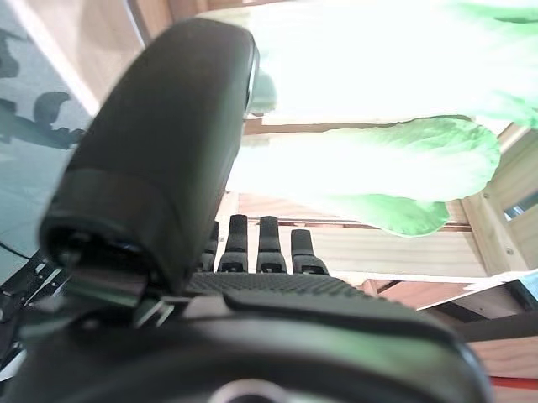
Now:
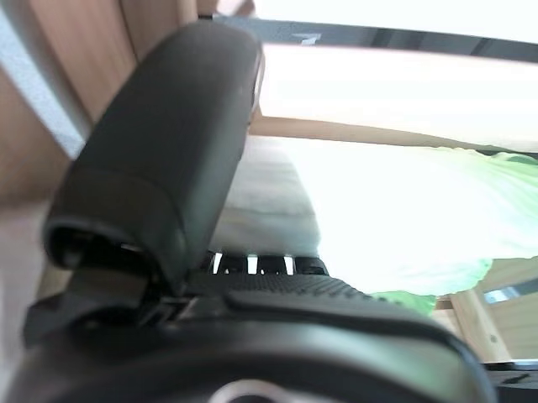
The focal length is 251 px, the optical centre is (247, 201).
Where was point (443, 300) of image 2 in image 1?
[461, 226]
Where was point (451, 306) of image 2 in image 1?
[469, 229]
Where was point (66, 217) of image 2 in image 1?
on the gripper
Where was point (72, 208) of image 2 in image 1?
on the gripper
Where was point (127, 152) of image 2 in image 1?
on the gripper
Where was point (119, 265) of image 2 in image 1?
on the gripper
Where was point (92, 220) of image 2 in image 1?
on the gripper
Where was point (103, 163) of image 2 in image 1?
on the gripper
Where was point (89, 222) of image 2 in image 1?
on the gripper
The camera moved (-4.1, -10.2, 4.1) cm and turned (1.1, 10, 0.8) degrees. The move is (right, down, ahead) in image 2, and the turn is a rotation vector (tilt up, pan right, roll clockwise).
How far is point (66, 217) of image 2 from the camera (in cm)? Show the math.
Match in image 1: it moves with the camera, so can't triangulate
Depth ≈ 4.9 cm
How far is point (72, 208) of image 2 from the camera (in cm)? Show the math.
Match in image 1: it moves with the camera, so can't triangulate
Depth ≈ 5.0 cm
